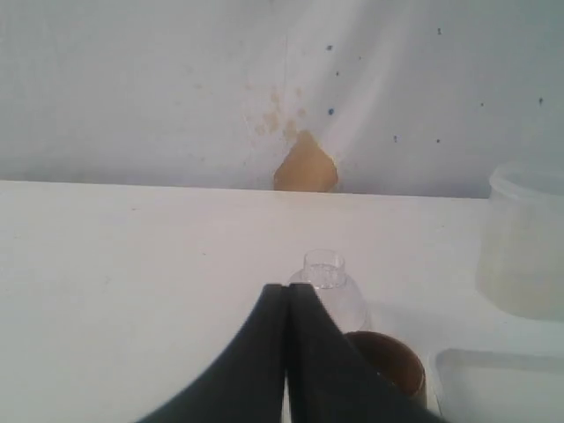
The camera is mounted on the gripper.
how much further back is the point at (23, 330) compared to the point at (330, 338) -> 34.0 cm.
how much further back is the point at (312, 43) compared to the point at (270, 361) -> 65.0 cm.
how much further back is the wooden cup at pixel (392, 365) compared to the point at (245, 369) -> 22.9 cm.
Tell me how far it is between the wooden cup at pixel (392, 365) and the point at (256, 253). -> 29.2 cm.
